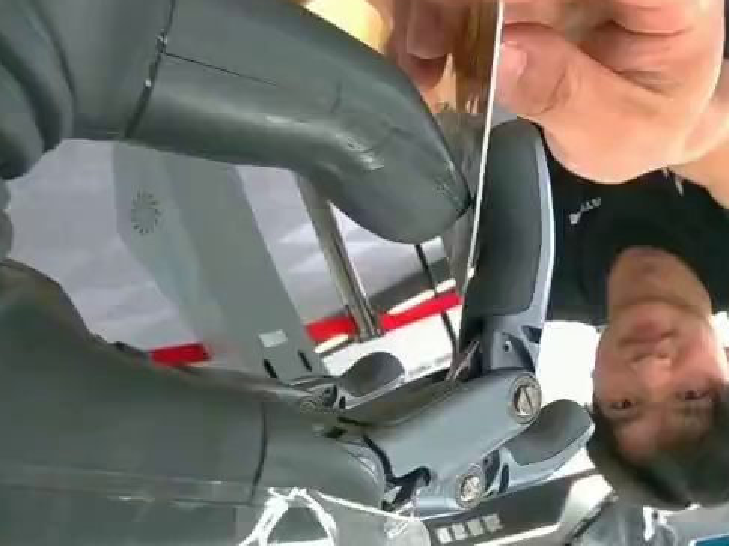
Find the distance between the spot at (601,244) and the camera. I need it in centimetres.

79.1 centimetres, roughly.

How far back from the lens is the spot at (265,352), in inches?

The spot at (265,352) sits about 52.2 inches away.

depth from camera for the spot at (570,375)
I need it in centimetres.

Depth: 504.7 centimetres.

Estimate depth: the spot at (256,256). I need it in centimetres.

Approximately 143.3 centimetres.

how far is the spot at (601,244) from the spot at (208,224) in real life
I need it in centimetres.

About 85.4 centimetres, straight-line.

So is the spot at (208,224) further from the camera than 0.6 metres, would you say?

yes

